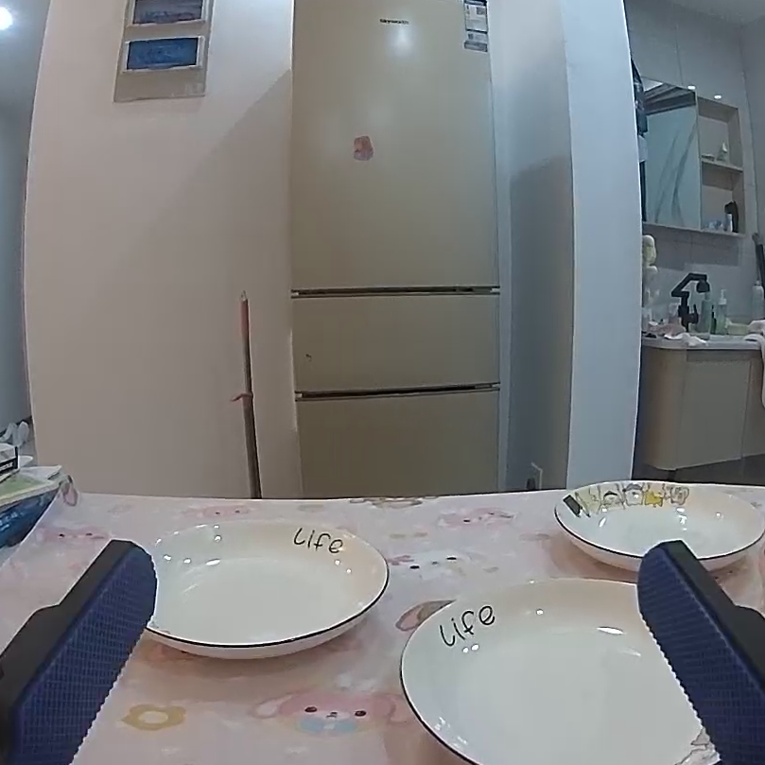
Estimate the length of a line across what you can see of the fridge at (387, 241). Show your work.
True size ≈ 50.5 cm
Edges: (292, 243), (496, 239)
Size in pixels = √((496 - 292)² + (243 - 239)²) = 204 px
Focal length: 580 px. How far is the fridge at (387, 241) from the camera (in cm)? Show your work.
Depth = focal length · true size / size in pixels = 580 · 50.5 / 204 = 143.6 cm
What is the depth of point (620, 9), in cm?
147.4
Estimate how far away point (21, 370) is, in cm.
357.5
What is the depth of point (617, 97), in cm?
151.4
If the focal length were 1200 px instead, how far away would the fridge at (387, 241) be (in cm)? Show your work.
Depth = focal length · true size / size in pixels = 1200 · 50.5 / 204 = 297.1 cm
